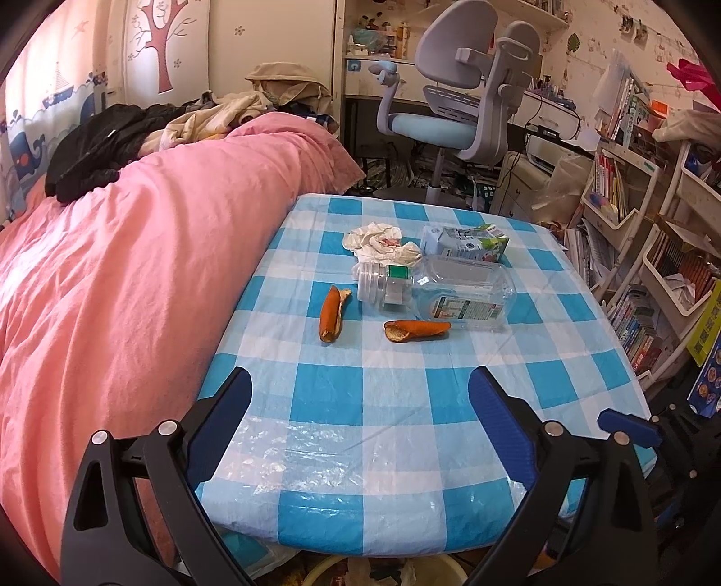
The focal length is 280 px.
The physical width of the plastic bottle comes out to 6.4 cm.
From the look of it, the plastic bottle is 25.0 cm from the camera.
